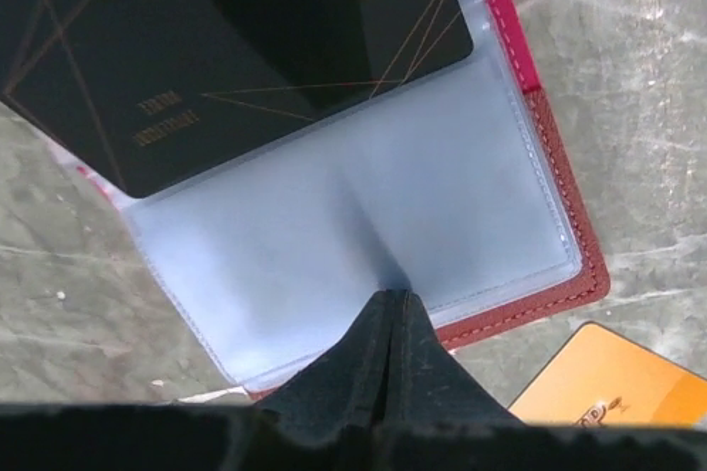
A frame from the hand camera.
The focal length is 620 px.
| the small red card holder at (587, 287) lateral position vs fingertips | 0.05 metres right |
| the orange-gold card at (608, 382) lateral side | Right |
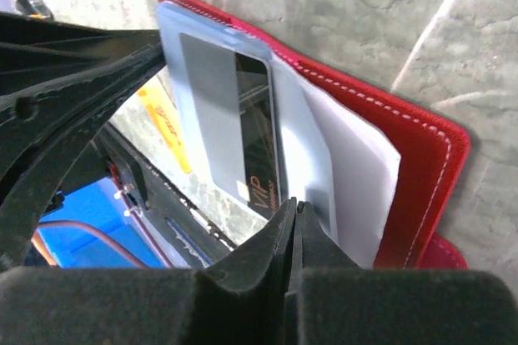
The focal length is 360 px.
| the red card holder at (430, 142) lateral position vs fingertips | 0.04 metres right |
